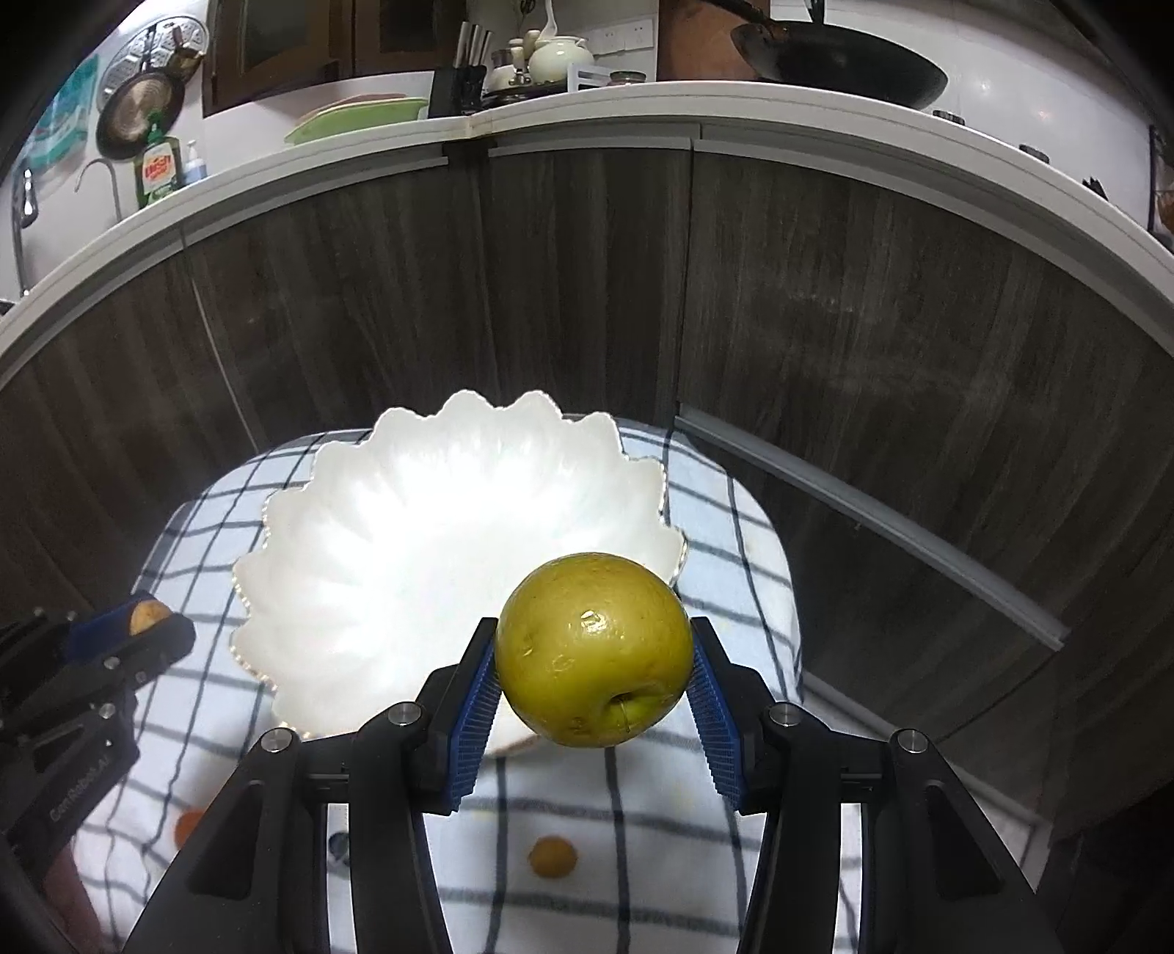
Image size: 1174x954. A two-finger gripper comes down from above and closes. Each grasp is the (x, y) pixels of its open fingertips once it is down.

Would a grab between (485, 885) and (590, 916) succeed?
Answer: No

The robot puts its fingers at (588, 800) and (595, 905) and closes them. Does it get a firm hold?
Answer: No

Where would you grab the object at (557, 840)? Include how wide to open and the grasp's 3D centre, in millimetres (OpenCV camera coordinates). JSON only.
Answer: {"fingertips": [[553, 817], [553, 895]], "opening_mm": 43, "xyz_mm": [-20, 170, 171]}

